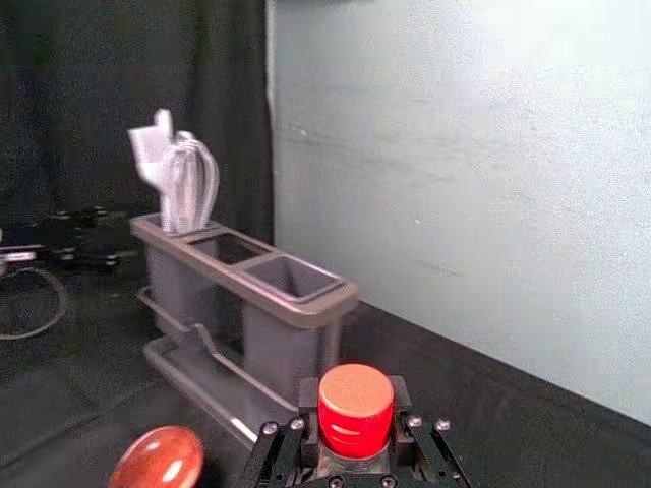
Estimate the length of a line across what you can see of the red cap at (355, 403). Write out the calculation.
Actual size ≈ 3.0 cm
Edge pixels: (353, 457), (358, 364)
Size in the image = √((358 − 353)² + (457 − 364)²) = 93 px
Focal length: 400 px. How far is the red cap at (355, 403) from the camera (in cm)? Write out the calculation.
Distance from the camera = focal length × actual size ÷ size in the image = 400 × 3.0 ÷ 93 = 12.9 cm
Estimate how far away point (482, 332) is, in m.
0.81
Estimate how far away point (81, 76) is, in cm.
76.6
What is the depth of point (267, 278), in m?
0.32
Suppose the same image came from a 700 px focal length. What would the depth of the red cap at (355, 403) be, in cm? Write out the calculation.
Distance from the camera = focal length × actual size ÷ size in the image = 700 × 3.0 ÷ 93 = 22.6 cm
